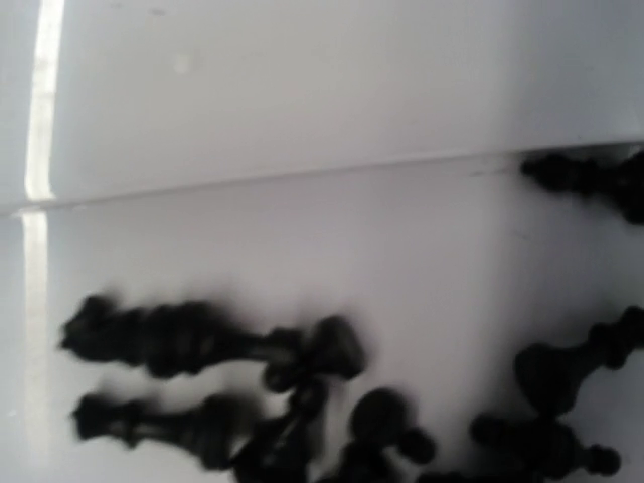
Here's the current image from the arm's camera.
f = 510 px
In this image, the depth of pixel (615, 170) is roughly 11.9 centimeters.
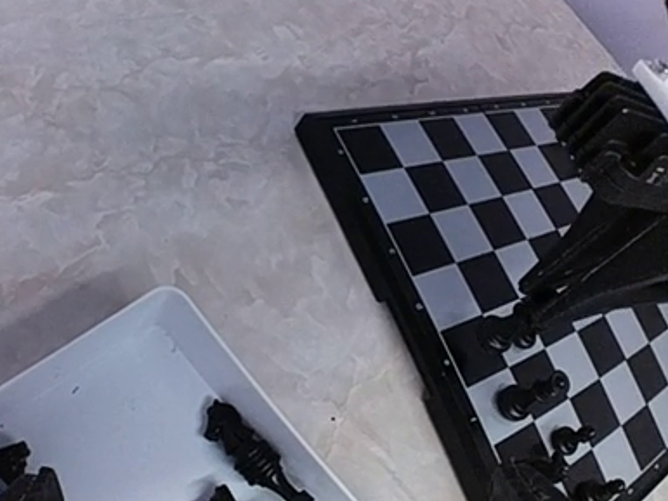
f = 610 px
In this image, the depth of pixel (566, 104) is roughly 16.7 centimeters.
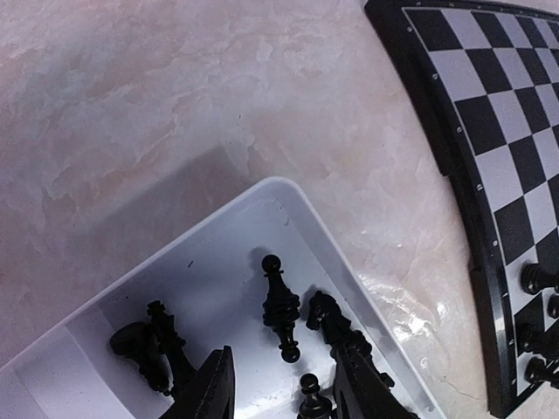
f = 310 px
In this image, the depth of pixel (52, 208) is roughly 12.6 centimeters.
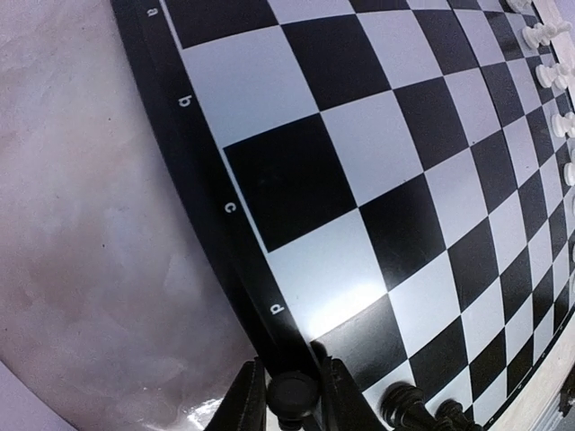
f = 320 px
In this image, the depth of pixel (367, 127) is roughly 9.8 centimeters.
